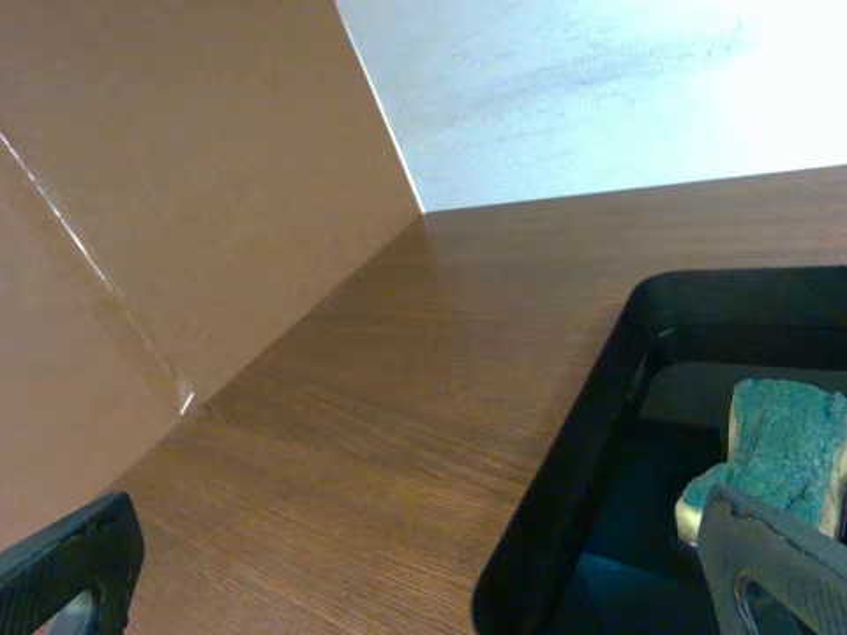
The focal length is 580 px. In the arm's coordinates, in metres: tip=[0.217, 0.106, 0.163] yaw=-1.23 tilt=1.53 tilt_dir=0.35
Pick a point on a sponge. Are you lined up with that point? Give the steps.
Sponge: pixel (777, 448)
Going straight down, the gripper lands: below the picture
Offset right in the picture: about 0.113 m
Offset up in the picture: about 0.123 m
Picture right, in the arm's axes = (cos(yaw), sin(yaw)) = (cos(-1.23), sin(-1.23)) = (0.334, -0.942)
Picture up, in the arm's axes = (-sin(yaw), cos(yaw)) = (0.942, 0.334)
Move = offset right * picture right + offset up * picture up = 0.113 * (0.334, -0.942) + 0.123 * (0.942, 0.334) = (0.154, -0.065) m
Target = tip + move = (0.217, 0.106) + (0.154, -0.065) = (0.371, 0.041) m
Length of the move = sqrt(0.154^2 + (-0.065)^2) = 0.167 m
Lined up (within 0.02 m)? 0.167 >= 0.02, so no
